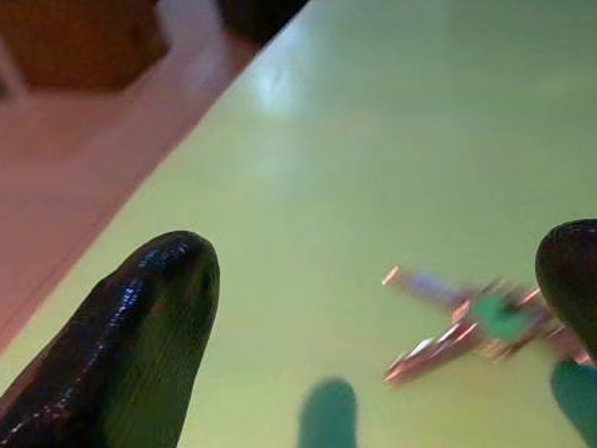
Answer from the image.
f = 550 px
Please report the distance between the lens and the spot at (450, 340).
A) 3.5 inches
B) 6.8 inches
Answer: B)
From the camera, how far is the spot at (419, 327)?
A) 2.1 inches
B) 7.1 inches
C) 3.9 inches
Answer: B)
Depth of the spot at (440, 346) from the viewer?
A) 6.8 inches
B) 14.4 inches
C) 30.7 inches
Answer: A)
